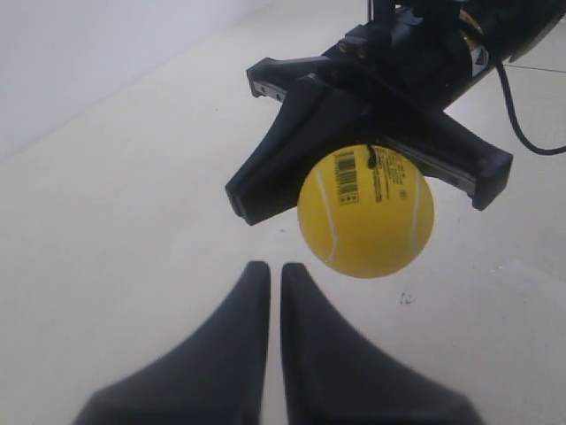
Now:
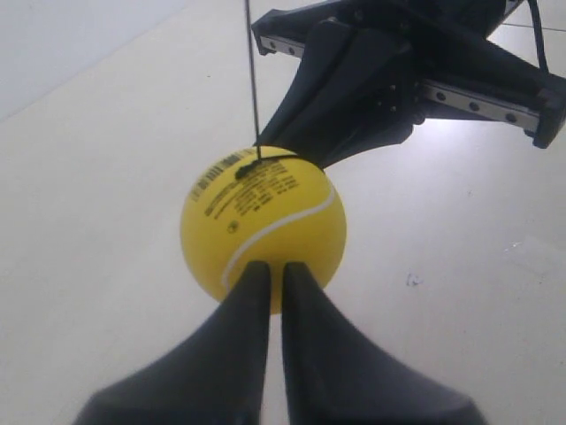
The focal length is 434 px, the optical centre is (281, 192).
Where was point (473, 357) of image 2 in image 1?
[461, 368]
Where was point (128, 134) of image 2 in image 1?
[142, 164]
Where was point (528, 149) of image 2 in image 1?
[513, 179]
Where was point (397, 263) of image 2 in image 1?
[392, 283]
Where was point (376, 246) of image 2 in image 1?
hidden
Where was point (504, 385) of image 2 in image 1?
[490, 394]
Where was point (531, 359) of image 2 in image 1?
[514, 371]
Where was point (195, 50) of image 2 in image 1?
[204, 88]
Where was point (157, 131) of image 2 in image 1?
[169, 162]
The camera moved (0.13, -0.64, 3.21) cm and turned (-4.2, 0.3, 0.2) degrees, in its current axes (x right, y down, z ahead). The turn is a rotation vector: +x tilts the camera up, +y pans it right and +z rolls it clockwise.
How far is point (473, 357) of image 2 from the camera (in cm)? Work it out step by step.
Same point in image 1: (461, 368)
Lens distortion: small
Corrected for the turn = (461, 368) rotated by (4.2, -0.3, -0.2) degrees = (454, 331)
Disparity in y = 331 - 357 = -26 px
Pixels from centre = 331 - 192 = 139 px
Depth = (focal length * move down - pixels from centre * move ahead) / disparity = (434 * (-0.64) - 139 * 3.21) / (-26) = (-277.76 - 446.19) / (-26) = -723.95 / (-26) = 27.8 cm
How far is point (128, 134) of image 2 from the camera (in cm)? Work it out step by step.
Same point in image 1: (142, 164)
Lens distortion: small
Corrected for the turn = (142, 164) rotated by (4.2, -0.3, -0.2) degrees = (138, 132)
Disparity in x = 138 - 128 = 10 px
Pixels from centre = 138 - 281 = -143 px
Depth = (focal length * move right - pixels from centre * move ahead) / disparity = (434 * 0.13 - (-143) * 3.21) / 10 = (56.42 - (-459.03)) / 10 = 515.45 / 10 = 51.5 cm
